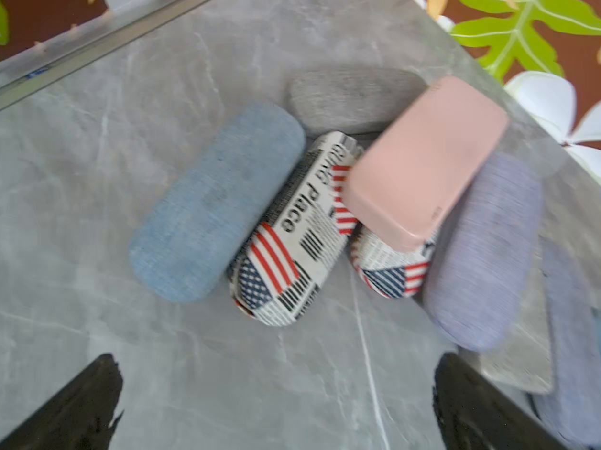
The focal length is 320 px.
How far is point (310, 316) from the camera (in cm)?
24.2
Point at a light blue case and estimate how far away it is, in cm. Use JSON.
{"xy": [216, 201], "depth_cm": 21.3}
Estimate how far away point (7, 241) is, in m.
0.197
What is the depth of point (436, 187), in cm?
23.1
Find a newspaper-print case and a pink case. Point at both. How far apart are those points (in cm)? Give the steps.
Newspaper-print case: at (291, 246), depth ≈ 22.2 cm
Pink case: at (425, 156), depth ≈ 24.3 cm
Offset in the image plane ≈ 11.9 cm
Depth offset = 24.3 - 22.2 = 2.1 cm
Distance = sqrt(offset in the image plane^2 + depth offset^2) = sqrt(11.9^2 + 2.1^2) = 12.1 cm
